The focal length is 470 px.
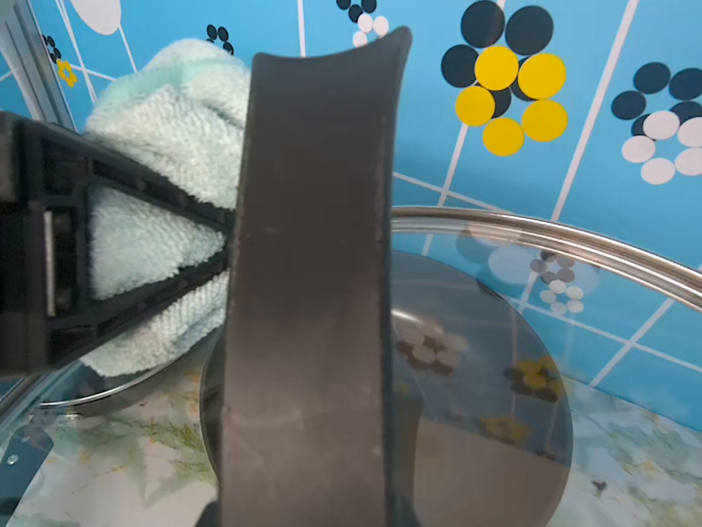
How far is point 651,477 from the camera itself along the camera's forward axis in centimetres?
47.4

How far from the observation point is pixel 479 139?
1.419 feet

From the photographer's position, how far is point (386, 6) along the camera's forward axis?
15.74 inches

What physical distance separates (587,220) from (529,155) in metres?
0.073

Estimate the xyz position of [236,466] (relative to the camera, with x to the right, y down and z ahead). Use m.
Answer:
(-0.020, 0.033, 0.080)

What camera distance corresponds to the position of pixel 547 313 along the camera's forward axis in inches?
19.85

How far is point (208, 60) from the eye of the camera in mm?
178

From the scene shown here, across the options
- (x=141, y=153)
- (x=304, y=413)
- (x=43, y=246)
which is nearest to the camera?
(x=304, y=413)

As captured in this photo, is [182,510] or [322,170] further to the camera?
[182,510]

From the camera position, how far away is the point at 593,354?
50.8 cm

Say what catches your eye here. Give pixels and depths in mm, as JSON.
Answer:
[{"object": "pot lid", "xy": [665, 370], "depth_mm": 485}, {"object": "mint-green cloth", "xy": [167, 136], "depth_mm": 142}]

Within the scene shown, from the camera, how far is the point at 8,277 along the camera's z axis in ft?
0.374

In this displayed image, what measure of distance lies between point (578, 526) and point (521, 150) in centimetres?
30.2

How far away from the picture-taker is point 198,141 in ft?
0.478

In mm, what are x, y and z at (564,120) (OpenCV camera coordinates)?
(162, -104, 396)

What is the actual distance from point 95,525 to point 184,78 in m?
0.396

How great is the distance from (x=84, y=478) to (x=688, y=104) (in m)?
0.567

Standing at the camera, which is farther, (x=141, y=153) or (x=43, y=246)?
(x=141, y=153)
